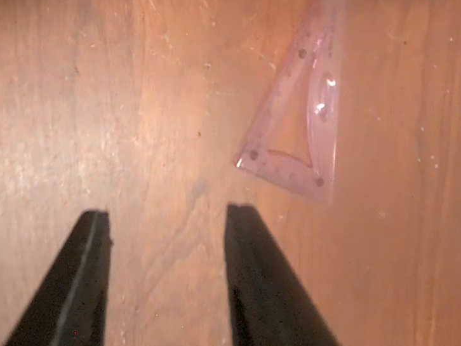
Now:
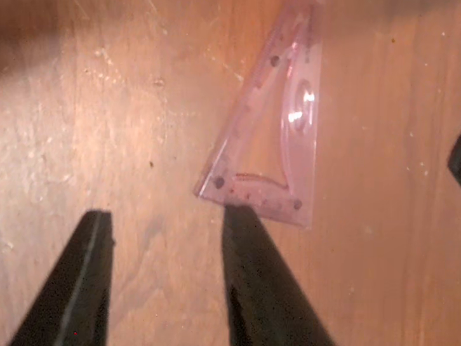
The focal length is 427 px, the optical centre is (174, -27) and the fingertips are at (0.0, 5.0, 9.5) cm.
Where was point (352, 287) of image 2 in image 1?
[367, 265]
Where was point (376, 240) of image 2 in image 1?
[389, 224]
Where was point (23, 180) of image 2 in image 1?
[101, 138]
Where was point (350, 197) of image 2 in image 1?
[366, 181]
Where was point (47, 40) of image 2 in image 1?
[124, 25]
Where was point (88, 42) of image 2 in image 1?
[154, 28]
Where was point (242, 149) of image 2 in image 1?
[274, 128]
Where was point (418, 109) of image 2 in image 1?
[428, 106]
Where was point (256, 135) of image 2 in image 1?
[286, 117]
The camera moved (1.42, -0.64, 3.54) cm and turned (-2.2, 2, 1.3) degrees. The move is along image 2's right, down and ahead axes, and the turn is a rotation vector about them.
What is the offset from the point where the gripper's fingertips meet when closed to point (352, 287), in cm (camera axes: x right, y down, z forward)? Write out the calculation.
Same point in image 1: (367, 265)
Lens distortion: small
Corrected for the turn = (367, 265) rotated by (2.2, -2, -1.3) degrees = (351, 233)
Disparity in y = 233 - 287 = -54 px
Pixels from centre = 233 - (-27) = 260 px
Depth = (focal length × move down - pixels from centre × move ahead) / disparity = (427 × (-0.64) - 260 × 3.54) / (-54) = (-273.28 - 920.4) / (-54) = -1193.68 / (-54) = 22.1 cm
Right of the camera ≈ 9.2 cm
Down from the camera ≈ 15.3 cm
Offset = (right, down, depth) - fingertips = (9.2, 15.3, 22.1) - (0.0, 5.0, 9.5) = (9.2, 10.3, 12.6) cm
Between the fingers? no
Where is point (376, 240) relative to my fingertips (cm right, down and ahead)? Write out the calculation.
Same point in image 1: (389, 224)
Lens distortion: small
Corrected for the turn = (389, 224) rotated by (2.2, -2, -1.3) degrees = (372, 194)
Disparity in y = 194 - 240 = -46 px
Pixels from centre = 194 - (-27) = 221 px
Depth = (focal length × move down - pixels from centre × move ahead) / disparity = (427 × (-0.64) - 221 × 3.54) / (-46) = (-273.28 - 782.34) / (-46) = -1055.62 / (-46) = 22.9 cm
Right of the camera ≈ 10.9 cm
Down from the camera ≈ 13.4 cm
Offset = (right, down, depth) - fingertips = (10.9, 13.4, 22.9) - (0.0, 5.0, 9.5) = (10.9, 8.4, 13.4) cm
Between the fingers? no
